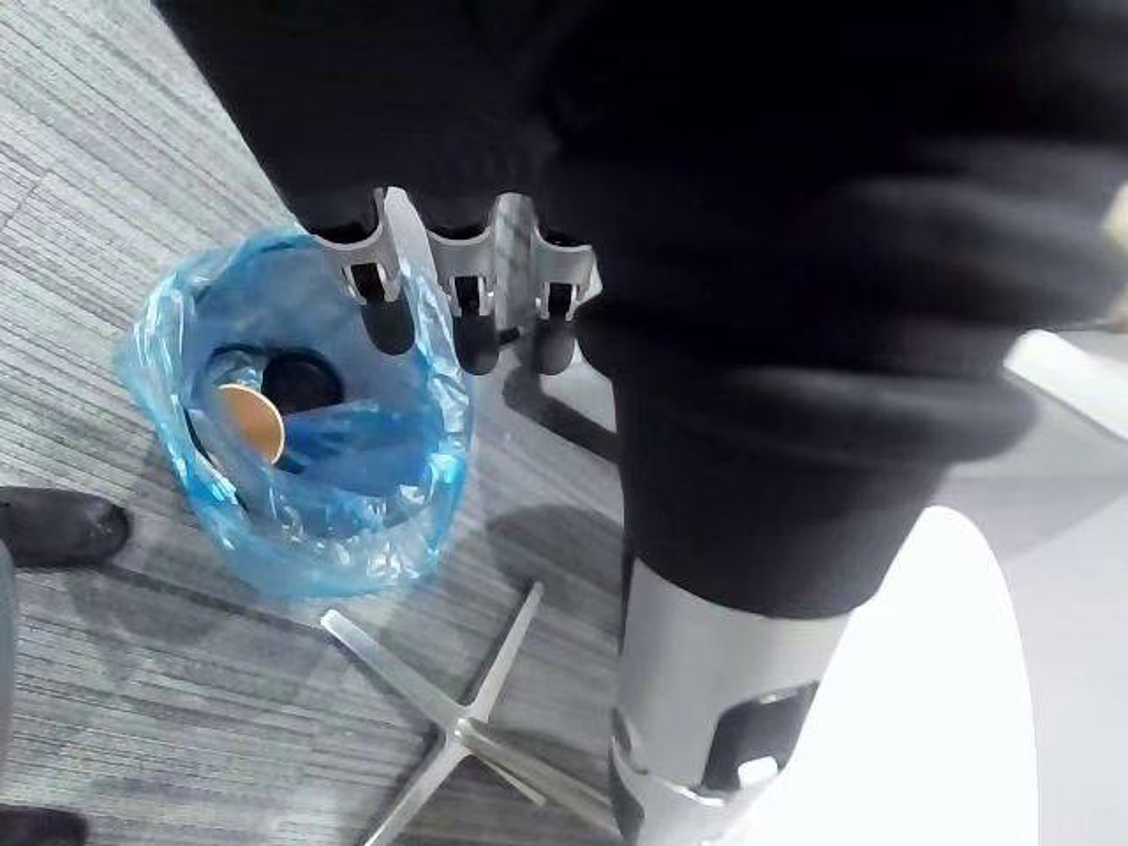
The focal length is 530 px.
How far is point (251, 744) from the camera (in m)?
0.569
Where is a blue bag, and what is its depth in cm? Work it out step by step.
Pixel: (349, 515)
Opposite edges: (234, 251), (412, 579)
Size in pixels = sqrt((412 - 234)^2 + (579 - 251)^2) = 373 px
Actual size: about 25.6 cm
Distance from the camera = focal length * actual size / size in pixels = 530 * 25.6 / 373 = 36.4 cm
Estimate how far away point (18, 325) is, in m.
0.463
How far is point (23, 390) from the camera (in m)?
0.464
